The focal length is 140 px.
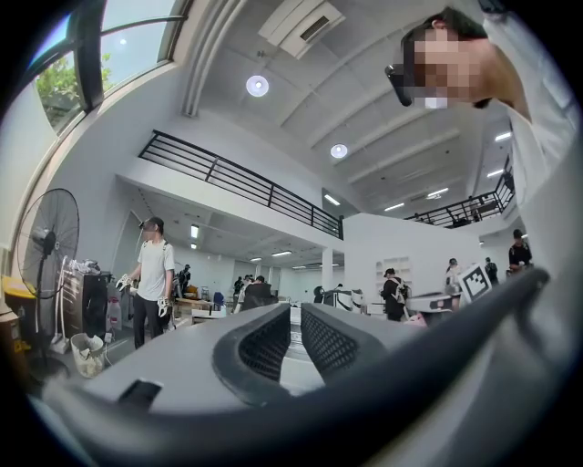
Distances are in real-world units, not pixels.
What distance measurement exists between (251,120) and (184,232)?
440.1 cm

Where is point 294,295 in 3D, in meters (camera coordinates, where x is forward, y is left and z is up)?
(7.783, -0.068, -3.726)

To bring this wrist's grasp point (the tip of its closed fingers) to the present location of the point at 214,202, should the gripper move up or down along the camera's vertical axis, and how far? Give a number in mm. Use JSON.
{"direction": "up", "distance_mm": 628}

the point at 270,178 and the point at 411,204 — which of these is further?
the point at 411,204

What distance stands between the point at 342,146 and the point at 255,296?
174.16 inches

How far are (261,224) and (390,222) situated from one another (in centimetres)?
363.2

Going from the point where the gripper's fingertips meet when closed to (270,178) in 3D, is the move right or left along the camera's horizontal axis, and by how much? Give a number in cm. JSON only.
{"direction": "left", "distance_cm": 65.8}

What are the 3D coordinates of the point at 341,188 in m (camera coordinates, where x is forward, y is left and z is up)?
(5.745, -2.106, 2.007)

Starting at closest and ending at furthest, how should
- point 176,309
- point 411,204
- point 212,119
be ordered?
point 212,119 → point 176,309 → point 411,204

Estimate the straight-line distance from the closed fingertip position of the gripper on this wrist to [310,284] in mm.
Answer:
8189

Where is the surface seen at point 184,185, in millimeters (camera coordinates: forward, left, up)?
(2012, 1954, 861)

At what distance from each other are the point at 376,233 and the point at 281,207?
295.1cm

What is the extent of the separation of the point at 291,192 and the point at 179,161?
2861 millimetres

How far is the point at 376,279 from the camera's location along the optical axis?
3.442 meters

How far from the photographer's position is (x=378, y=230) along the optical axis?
12.571 ft

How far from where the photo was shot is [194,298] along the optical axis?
16.768ft

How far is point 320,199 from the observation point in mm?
4954

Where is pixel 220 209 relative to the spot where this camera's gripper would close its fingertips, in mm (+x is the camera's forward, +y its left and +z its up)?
(2289, 1378, 512)

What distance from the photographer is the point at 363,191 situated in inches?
266.90

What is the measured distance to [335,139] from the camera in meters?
4.511

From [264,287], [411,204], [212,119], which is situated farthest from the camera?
[411,204]

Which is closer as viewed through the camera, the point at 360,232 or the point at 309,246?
the point at 360,232

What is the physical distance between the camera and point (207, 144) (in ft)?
8.647

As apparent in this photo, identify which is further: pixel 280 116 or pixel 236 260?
pixel 236 260

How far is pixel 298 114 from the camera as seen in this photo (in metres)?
3.767

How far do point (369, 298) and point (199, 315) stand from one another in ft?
13.386

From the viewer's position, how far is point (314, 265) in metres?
7.442
